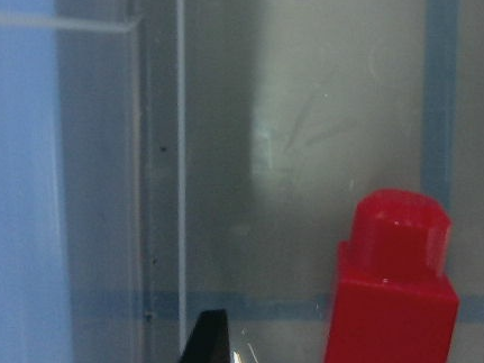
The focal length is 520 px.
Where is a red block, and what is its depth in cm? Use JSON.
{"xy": [395, 299], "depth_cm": 13.2}
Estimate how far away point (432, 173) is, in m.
0.165
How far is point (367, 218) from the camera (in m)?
0.140
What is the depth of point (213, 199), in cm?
16.6
